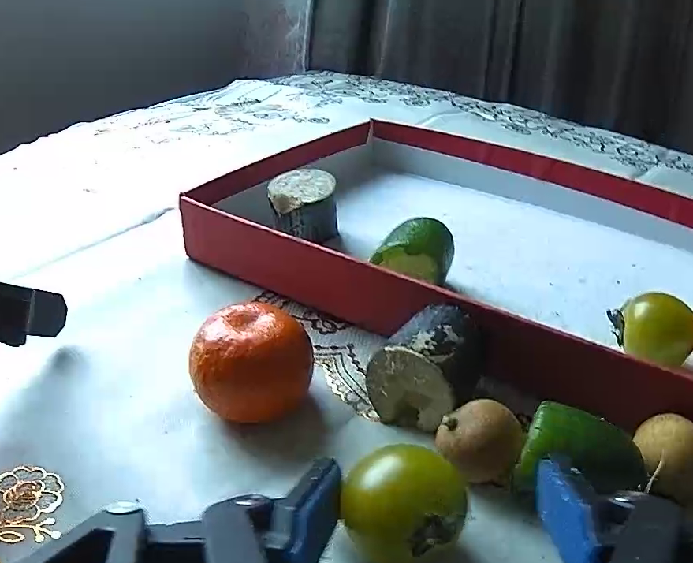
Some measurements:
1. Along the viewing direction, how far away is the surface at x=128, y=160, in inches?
about 17.7 inches
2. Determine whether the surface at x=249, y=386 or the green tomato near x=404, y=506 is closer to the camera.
the green tomato near x=404, y=506
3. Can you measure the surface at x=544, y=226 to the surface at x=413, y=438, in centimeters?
about 19.2 centimeters
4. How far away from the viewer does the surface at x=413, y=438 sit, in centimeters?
about 19.6 centimeters
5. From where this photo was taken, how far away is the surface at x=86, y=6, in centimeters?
about 80.4 centimeters
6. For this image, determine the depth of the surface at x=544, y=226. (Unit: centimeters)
about 33.8 centimeters
